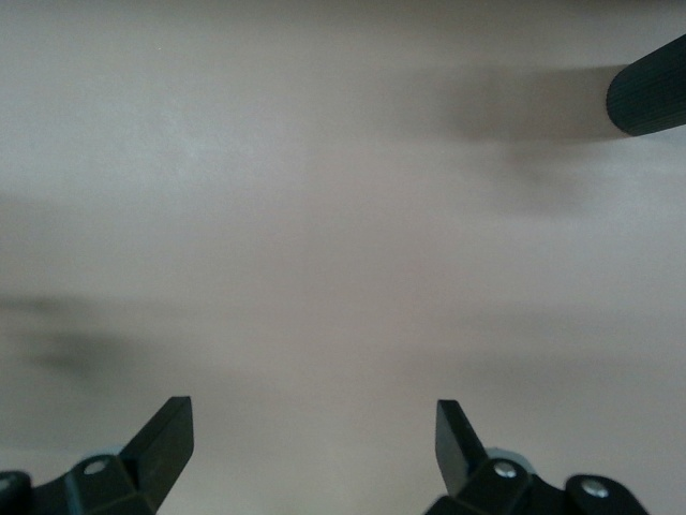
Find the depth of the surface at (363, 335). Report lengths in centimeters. ~60.9 cm
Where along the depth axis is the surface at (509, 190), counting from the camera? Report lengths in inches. ~22.7 in
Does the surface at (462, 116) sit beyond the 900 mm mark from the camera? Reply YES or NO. NO
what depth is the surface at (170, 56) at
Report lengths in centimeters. ~57.1 cm
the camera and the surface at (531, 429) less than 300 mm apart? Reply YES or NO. NO
